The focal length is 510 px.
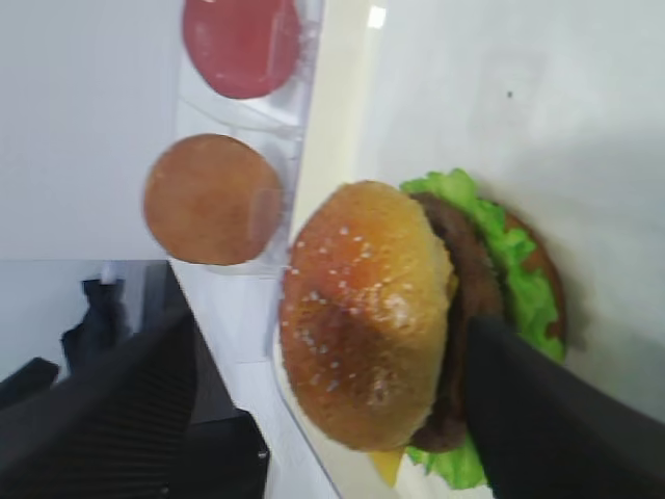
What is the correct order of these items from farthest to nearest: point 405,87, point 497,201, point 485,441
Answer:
1. point 405,87
2. point 497,201
3. point 485,441

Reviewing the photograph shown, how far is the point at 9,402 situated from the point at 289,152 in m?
0.280

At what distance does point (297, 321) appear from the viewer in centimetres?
17.1

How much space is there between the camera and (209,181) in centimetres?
34.6

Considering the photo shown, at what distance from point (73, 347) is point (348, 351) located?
57.57 inches

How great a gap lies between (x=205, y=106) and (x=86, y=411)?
22.47 inches

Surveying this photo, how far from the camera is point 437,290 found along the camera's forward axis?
0.143 metres

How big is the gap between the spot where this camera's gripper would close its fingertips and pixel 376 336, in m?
0.026

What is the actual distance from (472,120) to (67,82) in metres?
0.645

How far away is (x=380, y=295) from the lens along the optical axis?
14.4 centimetres

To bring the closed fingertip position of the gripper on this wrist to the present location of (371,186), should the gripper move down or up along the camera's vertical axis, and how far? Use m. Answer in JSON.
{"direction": "up", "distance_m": 0.041}

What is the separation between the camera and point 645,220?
148 mm

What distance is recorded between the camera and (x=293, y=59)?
1.136 feet

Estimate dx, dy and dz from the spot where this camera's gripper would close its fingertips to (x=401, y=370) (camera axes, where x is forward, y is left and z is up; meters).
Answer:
(0.021, -0.019, -0.013)

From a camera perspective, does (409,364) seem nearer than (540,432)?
No

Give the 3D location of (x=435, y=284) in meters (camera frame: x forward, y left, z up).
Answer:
(0.143, -0.028, -0.014)

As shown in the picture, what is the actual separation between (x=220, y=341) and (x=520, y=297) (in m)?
0.432

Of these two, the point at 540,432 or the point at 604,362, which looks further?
the point at 604,362

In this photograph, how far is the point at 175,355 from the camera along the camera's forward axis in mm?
106

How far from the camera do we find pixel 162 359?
9.9 cm

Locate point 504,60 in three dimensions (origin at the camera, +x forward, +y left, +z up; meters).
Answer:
(0.194, -0.064, 0.066)

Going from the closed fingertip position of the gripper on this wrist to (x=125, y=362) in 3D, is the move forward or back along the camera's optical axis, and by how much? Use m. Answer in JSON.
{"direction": "back", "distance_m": 0.032}

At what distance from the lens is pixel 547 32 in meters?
0.178

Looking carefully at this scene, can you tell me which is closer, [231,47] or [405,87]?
[405,87]

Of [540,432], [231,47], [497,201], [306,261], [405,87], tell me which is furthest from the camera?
[231,47]

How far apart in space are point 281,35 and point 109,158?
49.4 centimetres

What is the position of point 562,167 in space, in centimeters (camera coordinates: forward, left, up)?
(17.2, -7.6, 2.2)
